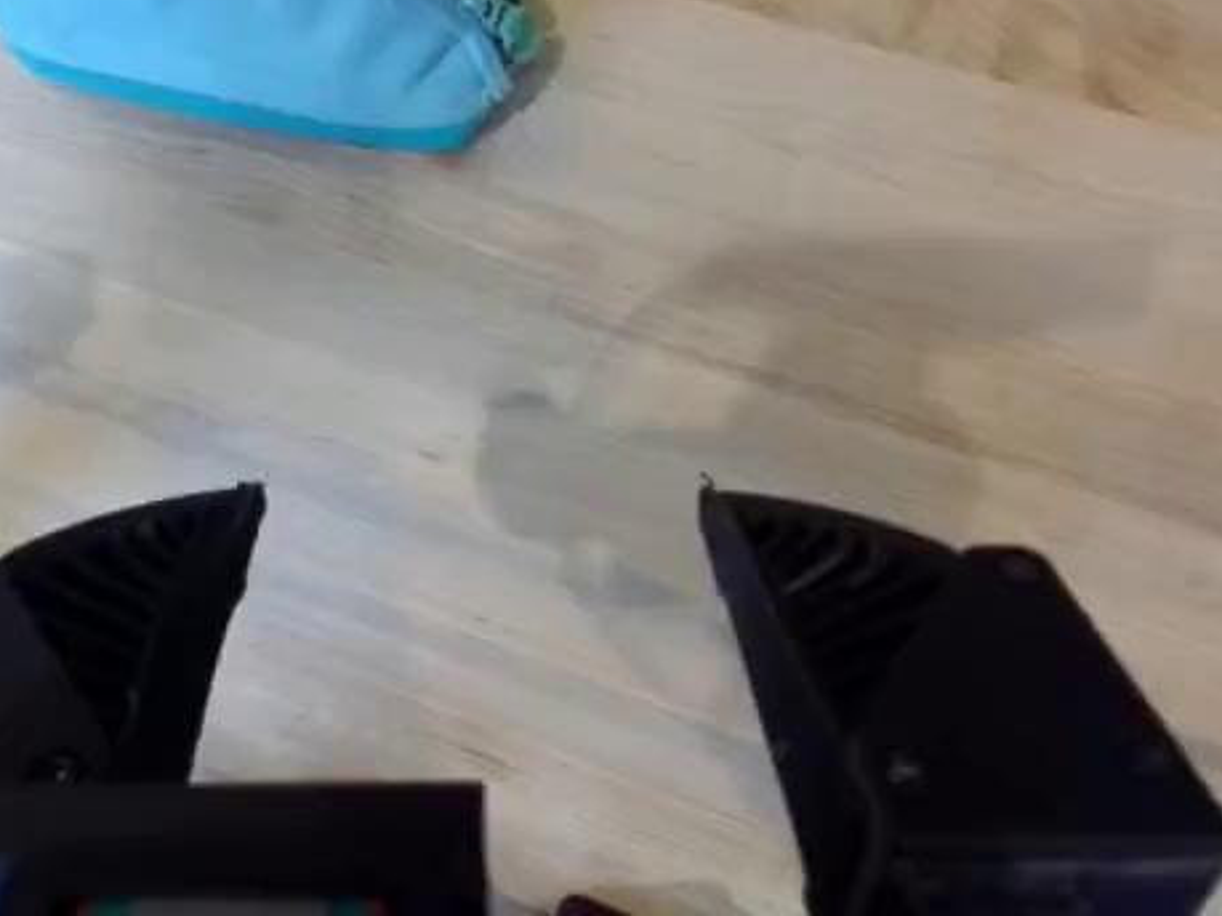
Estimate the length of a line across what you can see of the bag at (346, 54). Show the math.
Real size ≈ 20.8 cm
Edge pixels: (14, 54), (533, 54)
Size in pixels = 533 - 14 = 519 px
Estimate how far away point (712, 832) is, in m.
0.43
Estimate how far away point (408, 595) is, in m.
0.44
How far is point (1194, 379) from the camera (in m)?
0.36
